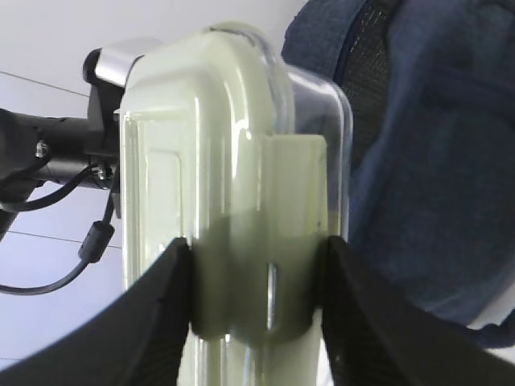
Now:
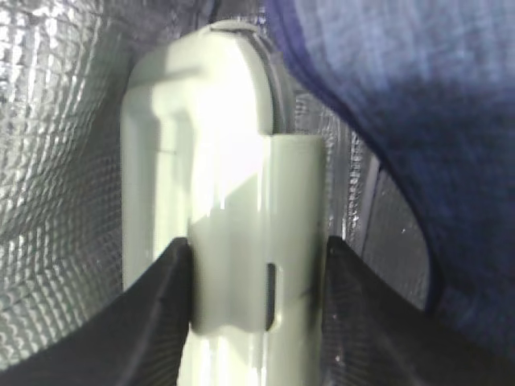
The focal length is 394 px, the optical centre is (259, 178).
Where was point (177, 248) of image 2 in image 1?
on the gripper
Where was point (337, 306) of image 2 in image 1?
on the gripper
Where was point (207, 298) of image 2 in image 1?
moved
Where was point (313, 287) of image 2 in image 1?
on the gripper
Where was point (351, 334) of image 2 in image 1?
on the gripper
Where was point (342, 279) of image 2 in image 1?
on the gripper
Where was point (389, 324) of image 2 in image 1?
on the gripper
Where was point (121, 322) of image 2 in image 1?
on the gripper
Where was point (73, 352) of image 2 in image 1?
on the gripper
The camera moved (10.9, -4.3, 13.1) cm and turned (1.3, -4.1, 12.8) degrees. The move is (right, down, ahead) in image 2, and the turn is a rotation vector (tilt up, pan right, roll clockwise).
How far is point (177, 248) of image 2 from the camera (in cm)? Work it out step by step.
Same point in image 1: it moves with the camera, so can't triangulate
Depth: about 10.5 cm
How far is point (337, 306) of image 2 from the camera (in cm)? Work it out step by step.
Same point in image 1: it moves with the camera, so can't triangulate
Depth: about 9.4 cm
